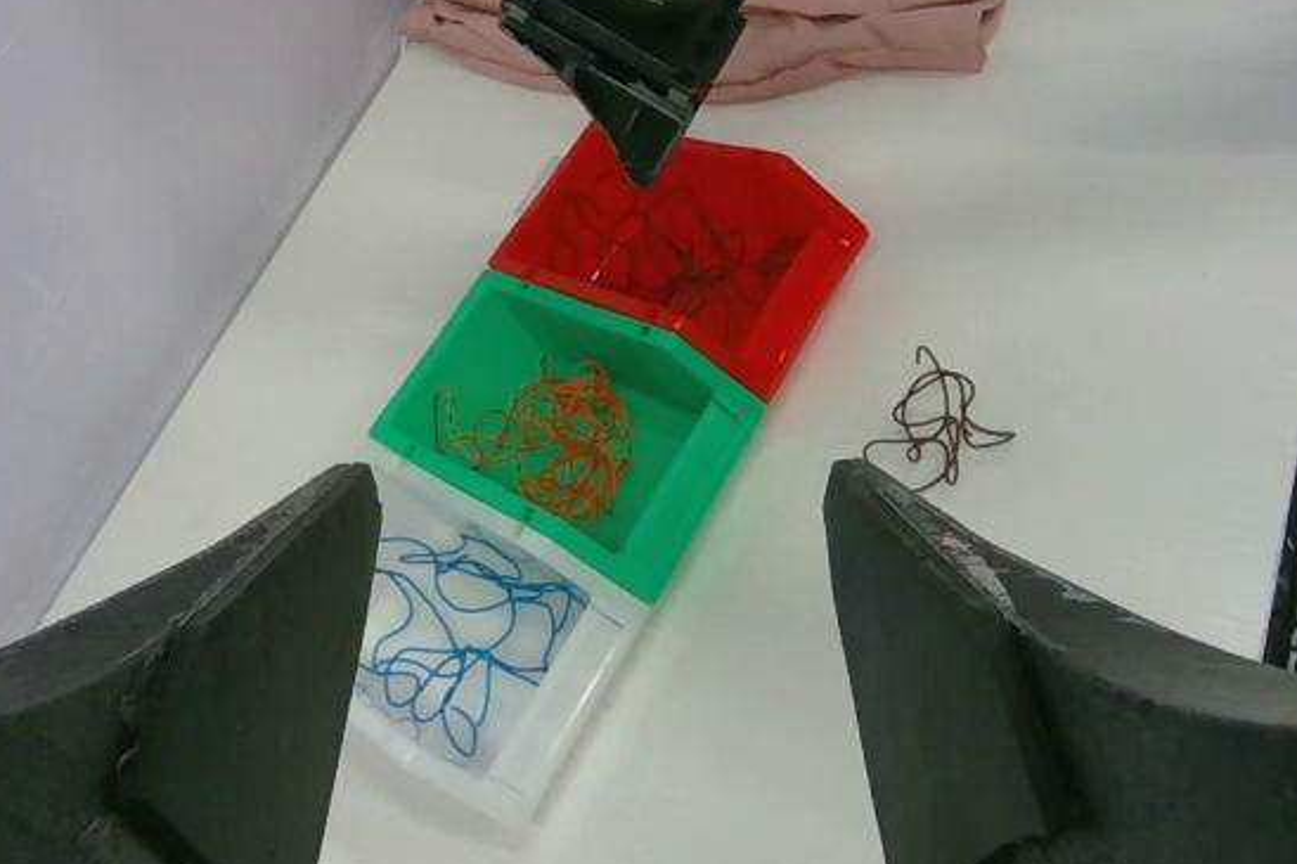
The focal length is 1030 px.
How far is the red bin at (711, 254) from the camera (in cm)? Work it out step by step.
Physical span ≈ 18.4 cm
Edge pixels: (554, 171), (827, 304)
Apparent span = sqrt((827 - 554)^2 + (304 - 171)^2) = 304 px
Distance from the camera = focal length * physical span / apparent span = 1030 * 18.4 / 304 = 62.3 cm
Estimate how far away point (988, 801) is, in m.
0.09
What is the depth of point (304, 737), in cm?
11.2
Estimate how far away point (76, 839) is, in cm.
6.5
